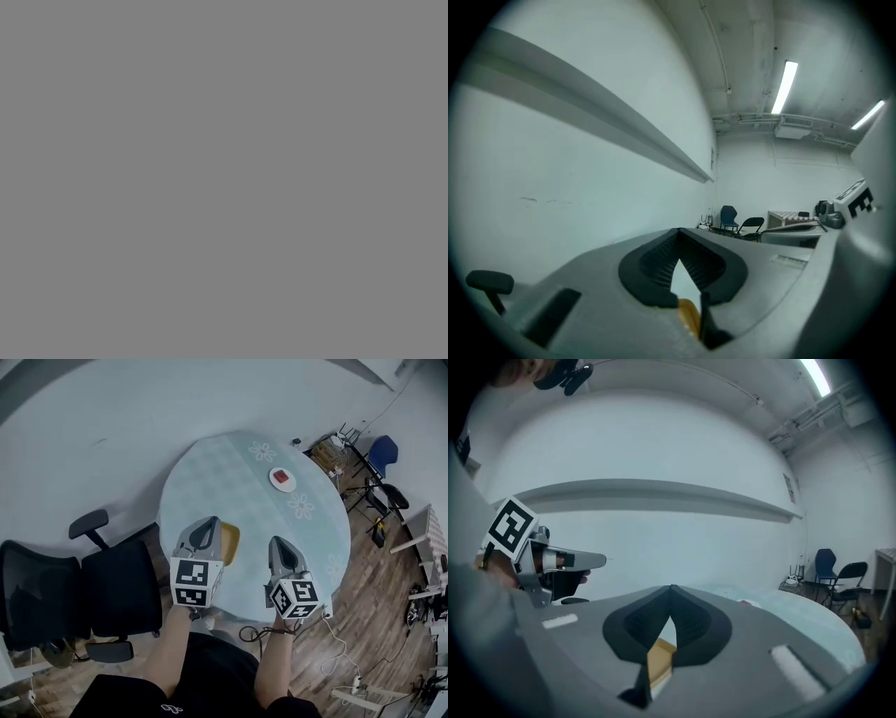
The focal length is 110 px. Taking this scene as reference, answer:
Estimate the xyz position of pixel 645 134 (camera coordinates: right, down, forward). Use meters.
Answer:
(-0.211, -0.331, 0.756)

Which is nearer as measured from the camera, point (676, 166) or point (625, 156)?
point (625, 156)

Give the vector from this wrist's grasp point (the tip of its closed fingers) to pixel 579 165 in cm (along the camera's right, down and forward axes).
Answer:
(-45.8, -11.4, 29.5)

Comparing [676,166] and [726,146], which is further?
[726,146]

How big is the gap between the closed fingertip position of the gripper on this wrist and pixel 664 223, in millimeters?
1038

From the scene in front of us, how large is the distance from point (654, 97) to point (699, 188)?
6.063ft

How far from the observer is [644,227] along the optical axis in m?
0.799

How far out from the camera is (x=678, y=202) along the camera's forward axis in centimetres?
132.7

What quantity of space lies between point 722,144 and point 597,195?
347.8 cm

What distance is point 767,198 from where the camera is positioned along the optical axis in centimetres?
233.3

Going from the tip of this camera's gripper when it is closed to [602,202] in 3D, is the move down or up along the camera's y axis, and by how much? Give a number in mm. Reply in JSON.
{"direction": "down", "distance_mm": 79}

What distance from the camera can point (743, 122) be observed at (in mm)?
2322

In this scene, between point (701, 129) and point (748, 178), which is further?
point (748, 178)

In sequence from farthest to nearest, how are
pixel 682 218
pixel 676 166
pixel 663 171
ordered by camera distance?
pixel 682 218, pixel 676 166, pixel 663 171

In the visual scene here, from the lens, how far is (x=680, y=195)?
135.8 centimetres

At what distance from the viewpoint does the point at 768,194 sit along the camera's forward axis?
232.2cm

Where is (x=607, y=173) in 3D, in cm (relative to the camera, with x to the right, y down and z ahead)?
(-37.2, -2.8, 54.4)

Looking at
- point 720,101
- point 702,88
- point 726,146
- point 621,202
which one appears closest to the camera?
point 621,202

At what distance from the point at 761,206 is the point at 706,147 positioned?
7.611 feet

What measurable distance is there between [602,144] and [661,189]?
63.6 cm

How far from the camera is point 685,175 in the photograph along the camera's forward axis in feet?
4.847

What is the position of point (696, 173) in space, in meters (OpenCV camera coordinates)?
(0.418, -0.091, 1.918)

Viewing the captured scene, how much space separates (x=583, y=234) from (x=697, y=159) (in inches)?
54.18

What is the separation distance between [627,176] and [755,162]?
3.338 meters

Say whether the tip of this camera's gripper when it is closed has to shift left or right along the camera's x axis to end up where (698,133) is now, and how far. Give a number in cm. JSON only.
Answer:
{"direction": "right", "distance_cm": 36.4}

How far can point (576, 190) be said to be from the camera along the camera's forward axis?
15.58 inches

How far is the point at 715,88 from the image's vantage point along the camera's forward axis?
1583 mm
